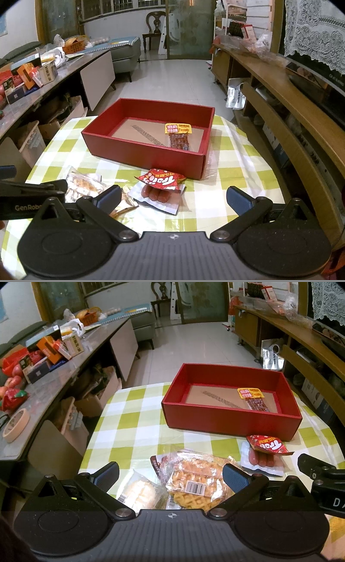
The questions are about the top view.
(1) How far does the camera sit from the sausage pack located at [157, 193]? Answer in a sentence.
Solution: Seen from the camera, the sausage pack located at [157, 193] lies at a depth of 28.0 cm.
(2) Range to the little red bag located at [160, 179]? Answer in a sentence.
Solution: The estimated depth of the little red bag located at [160, 179] from the camera is 28.9 cm.
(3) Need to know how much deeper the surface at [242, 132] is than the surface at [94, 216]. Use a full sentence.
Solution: The distance from the camera to the surface at [242, 132] minus the distance to the surface at [94, 216] comes out to 43.3 cm.
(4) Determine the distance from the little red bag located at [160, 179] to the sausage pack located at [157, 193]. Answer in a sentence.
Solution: The sausage pack located at [157, 193] lies at a distance from the little red bag located at [160, 179] of about 2.8 cm.
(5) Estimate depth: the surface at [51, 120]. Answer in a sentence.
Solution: Relative to the camera, the surface at [51, 120] sits at a depth of 61.2 cm.
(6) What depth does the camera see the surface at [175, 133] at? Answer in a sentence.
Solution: The estimated depth of the surface at [175, 133] from the camera is 41.9 cm.
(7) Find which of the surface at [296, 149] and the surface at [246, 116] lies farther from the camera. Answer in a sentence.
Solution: Comparing the surface at [296, 149] with the surface at [246, 116], the object at greater depth is the surface at [246, 116].
